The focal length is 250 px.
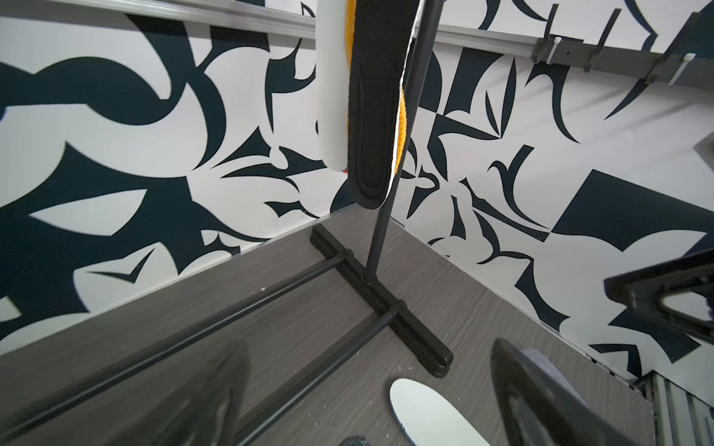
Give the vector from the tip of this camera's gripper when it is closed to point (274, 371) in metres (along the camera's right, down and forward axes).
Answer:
(-0.133, 0.168, 0.275)

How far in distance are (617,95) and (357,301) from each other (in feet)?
1.808

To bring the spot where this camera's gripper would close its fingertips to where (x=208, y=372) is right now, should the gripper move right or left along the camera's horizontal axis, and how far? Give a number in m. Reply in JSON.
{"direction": "left", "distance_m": 0.047}

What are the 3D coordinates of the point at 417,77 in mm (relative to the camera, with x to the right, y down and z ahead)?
(66, -159, 307)

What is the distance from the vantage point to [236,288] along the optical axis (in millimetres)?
471

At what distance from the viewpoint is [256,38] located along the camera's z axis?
0.411 metres

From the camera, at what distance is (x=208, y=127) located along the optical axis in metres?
0.420

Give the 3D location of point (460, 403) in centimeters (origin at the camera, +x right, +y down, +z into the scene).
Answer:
(14.7, 26.9, 37.9)

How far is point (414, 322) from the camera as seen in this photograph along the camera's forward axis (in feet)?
1.415

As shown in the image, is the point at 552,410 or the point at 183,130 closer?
the point at 552,410

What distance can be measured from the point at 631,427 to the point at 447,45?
2.369 ft

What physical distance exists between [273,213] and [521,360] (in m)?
0.580

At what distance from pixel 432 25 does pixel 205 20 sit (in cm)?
29.4

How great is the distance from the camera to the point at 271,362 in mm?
379

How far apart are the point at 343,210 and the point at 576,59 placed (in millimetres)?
576

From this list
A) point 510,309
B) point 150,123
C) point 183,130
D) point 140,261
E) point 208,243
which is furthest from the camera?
point 510,309

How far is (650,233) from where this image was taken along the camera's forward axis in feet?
1.380

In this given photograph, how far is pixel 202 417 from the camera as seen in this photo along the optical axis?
73mm

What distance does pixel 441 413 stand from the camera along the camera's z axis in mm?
355

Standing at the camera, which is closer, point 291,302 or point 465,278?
point 291,302

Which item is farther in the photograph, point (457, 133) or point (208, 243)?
point (457, 133)

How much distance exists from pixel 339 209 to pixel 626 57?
0.645 meters

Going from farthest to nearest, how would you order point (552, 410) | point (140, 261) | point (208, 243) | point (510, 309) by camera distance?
point (510, 309) → point (208, 243) → point (140, 261) → point (552, 410)

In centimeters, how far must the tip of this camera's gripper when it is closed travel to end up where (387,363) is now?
36.1

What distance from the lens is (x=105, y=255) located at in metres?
0.390

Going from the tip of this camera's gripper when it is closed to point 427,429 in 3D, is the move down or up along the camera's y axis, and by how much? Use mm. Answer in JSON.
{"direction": "down", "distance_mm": 222}

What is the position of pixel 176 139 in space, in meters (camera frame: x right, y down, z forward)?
(-0.298, -0.111, 0.394)
